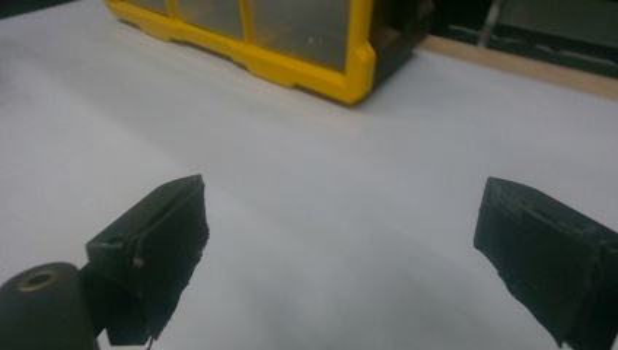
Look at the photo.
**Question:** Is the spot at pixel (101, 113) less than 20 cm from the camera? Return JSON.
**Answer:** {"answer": false}

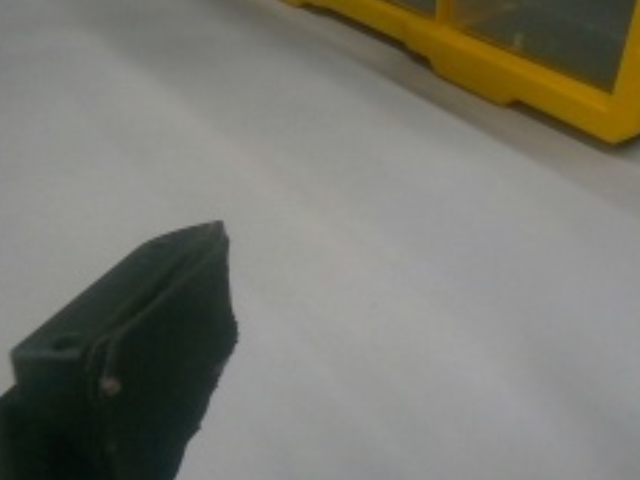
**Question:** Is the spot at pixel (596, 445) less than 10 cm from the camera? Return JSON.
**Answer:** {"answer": false}

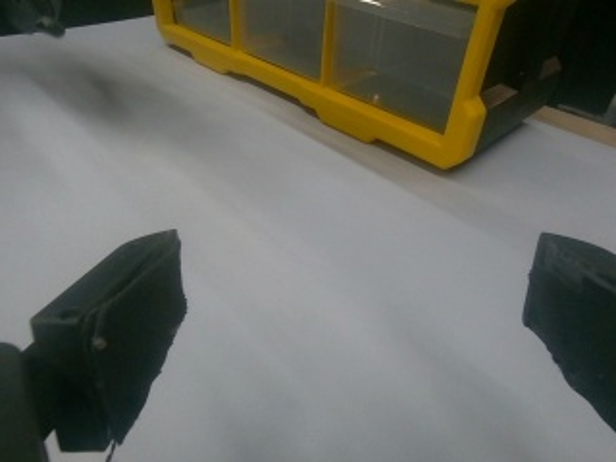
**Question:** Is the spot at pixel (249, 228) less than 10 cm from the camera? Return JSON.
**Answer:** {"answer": false}

